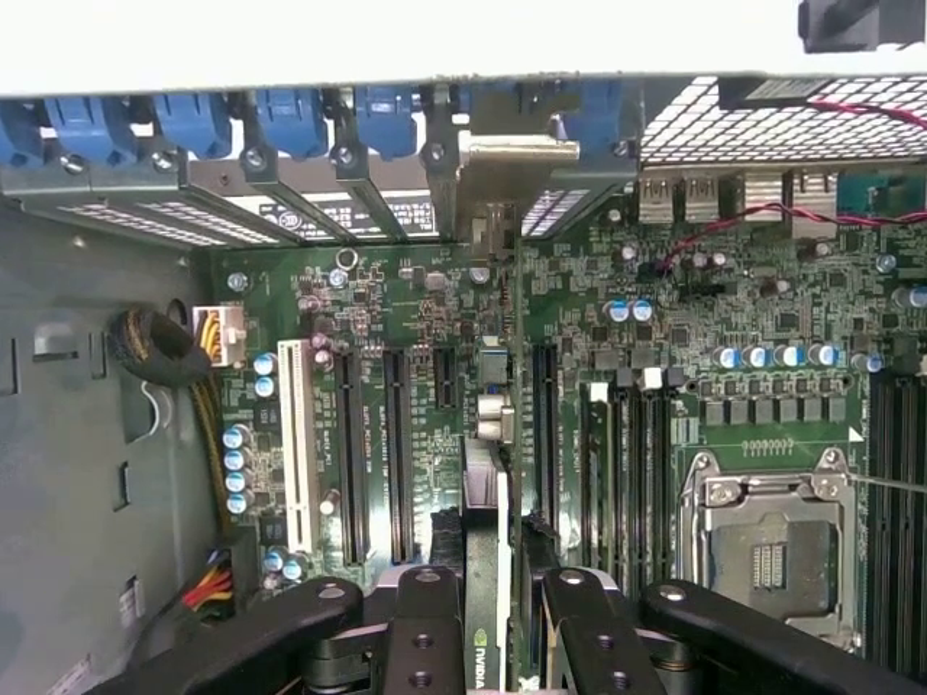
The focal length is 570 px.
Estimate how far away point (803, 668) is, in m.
0.08
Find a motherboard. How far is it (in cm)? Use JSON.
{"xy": [724, 290], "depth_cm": 22.5}
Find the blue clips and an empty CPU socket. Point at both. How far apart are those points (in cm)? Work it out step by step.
Blue clips: pixel (190, 125), depth ≈ 11.4 cm
Empty CPU socket: pixel (766, 536), depth ≈ 24.1 cm
Offset across the image ≈ 22.3 cm
Depth offset = 24.1 − 11.4 = 12.7 cm
Distance = √(offset across the image² + depth offset²) = √(22.3² + 12.7²) = 25.7 cm
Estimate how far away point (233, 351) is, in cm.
22.3
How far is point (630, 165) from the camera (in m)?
0.13
